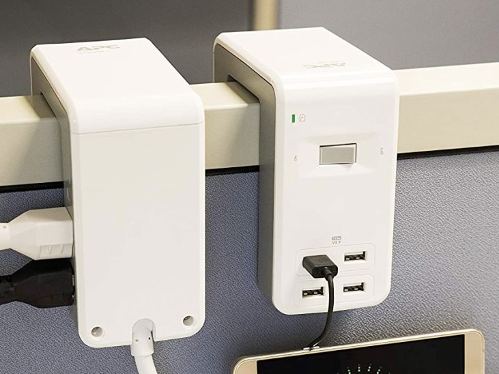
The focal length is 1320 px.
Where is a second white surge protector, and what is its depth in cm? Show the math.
Position in the image: (319, 162)
Endpoints: (300, 29), (342, 308)
Apparent size = sqrt((342 - 300)^2 + (308 - 29)^2) = 282 px
Actual size ≈ 16.3 cm
Depth = focal length * actual size / apparent size = 1320 * 16.3 / 282 = 76.3 cm
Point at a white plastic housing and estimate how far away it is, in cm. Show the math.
Position in the image: (129, 185)
Endpoints: (108, 42), (154, 338)
Apparent size = sqrt((154 - 108)^2 + (338 - 42)^2) = 300 px
Actual size ≈ 16.3 cm
Depth = focal length * actual size / apparent size = 1320 * 16.3 / 300 = 71.7 cm
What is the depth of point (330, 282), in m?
0.77
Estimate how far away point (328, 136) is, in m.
0.75
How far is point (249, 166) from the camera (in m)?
0.79
